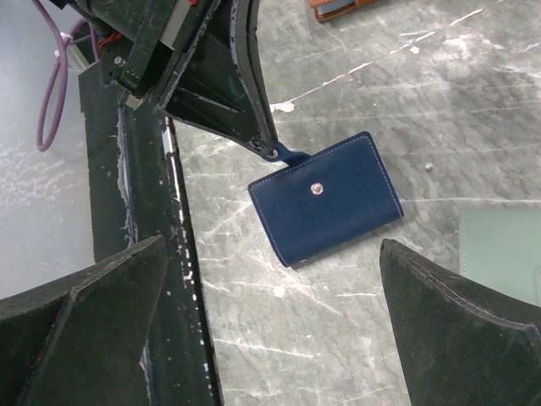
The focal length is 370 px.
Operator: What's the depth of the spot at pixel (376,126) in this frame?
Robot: In this image, the depth of the spot at pixel (376,126) is roughly 31.7 cm.
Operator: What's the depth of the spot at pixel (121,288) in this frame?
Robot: In this image, the depth of the spot at pixel (121,288) is roughly 11.1 cm.
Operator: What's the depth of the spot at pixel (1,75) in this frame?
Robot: In this image, the depth of the spot at pixel (1,75) is roughly 59.7 cm.
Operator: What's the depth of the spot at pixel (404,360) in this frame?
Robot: In this image, the depth of the spot at pixel (404,360) is roughly 11.7 cm.
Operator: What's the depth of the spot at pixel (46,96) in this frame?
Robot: In this image, the depth of the spot at pixel (46,96) is roughly 52.2 cm.
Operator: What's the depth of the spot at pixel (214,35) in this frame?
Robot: In this image, the depth of the spot at pixel (214,35) is roughly 20.4 cm.
